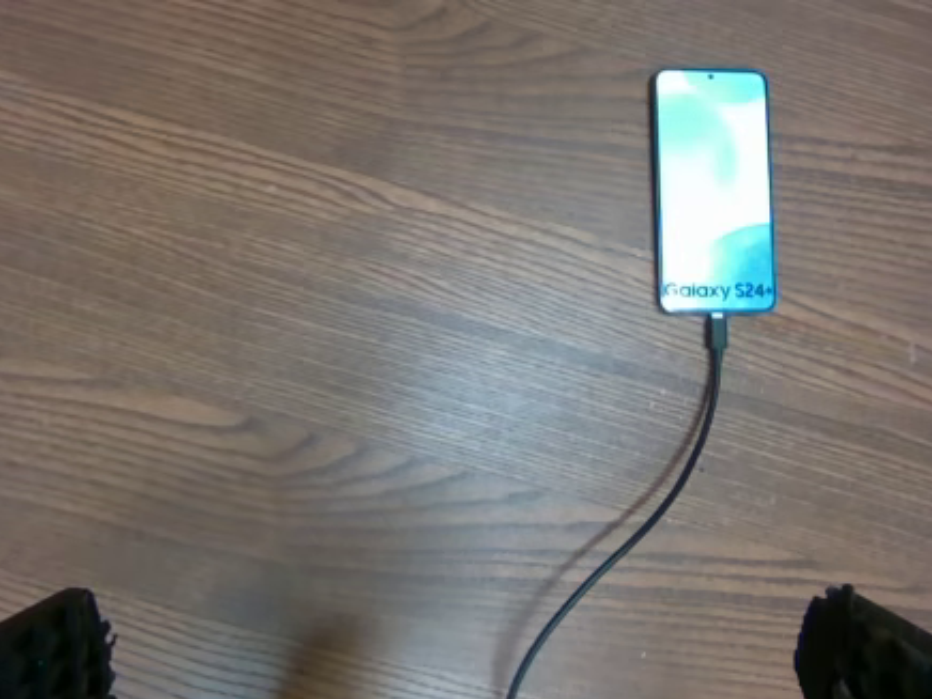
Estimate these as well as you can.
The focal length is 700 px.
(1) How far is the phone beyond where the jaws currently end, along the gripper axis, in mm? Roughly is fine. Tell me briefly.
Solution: 383 millimeters or so.
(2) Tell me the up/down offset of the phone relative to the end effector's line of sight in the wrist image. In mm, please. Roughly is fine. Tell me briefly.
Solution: The phone is 6 millimeters up.
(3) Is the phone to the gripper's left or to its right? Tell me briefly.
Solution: Looks like right.
